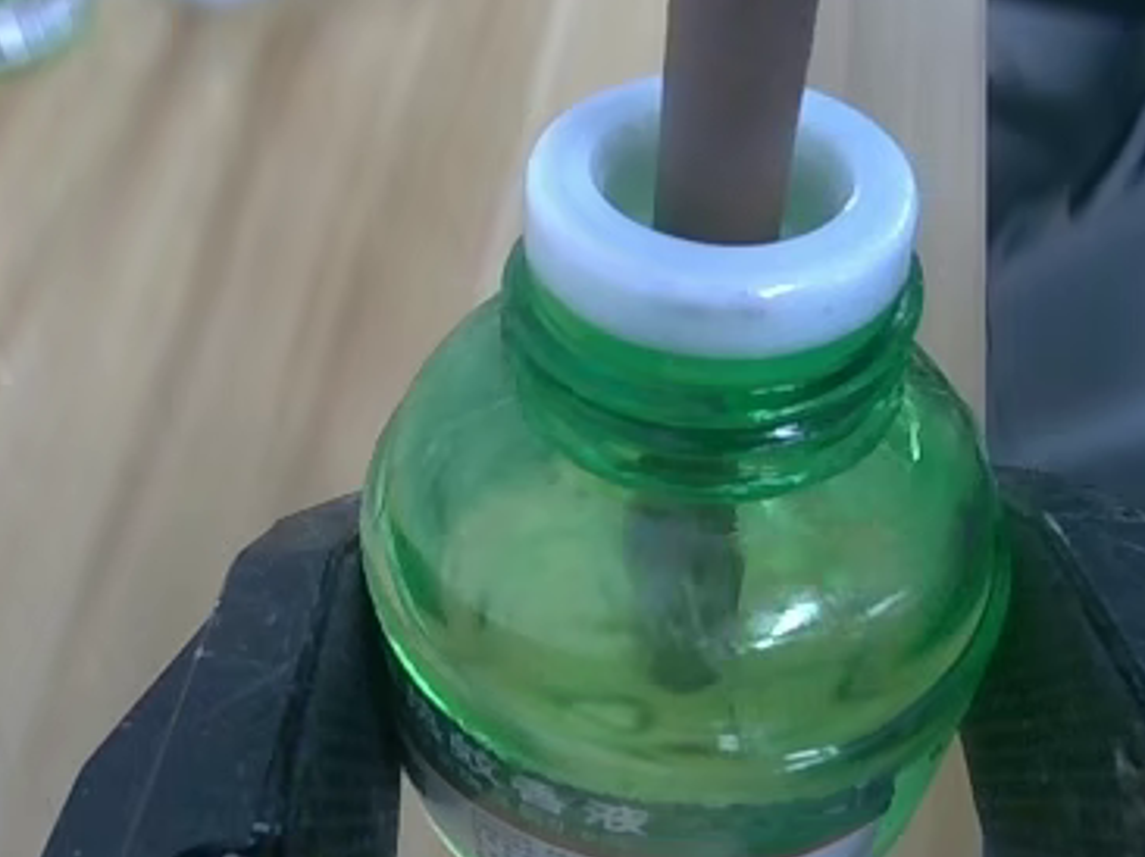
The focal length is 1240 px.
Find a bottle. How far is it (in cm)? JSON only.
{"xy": [686, 567], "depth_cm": 6.9}
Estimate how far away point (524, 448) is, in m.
0.07
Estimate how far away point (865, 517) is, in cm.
7.2
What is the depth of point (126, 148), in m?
0.27
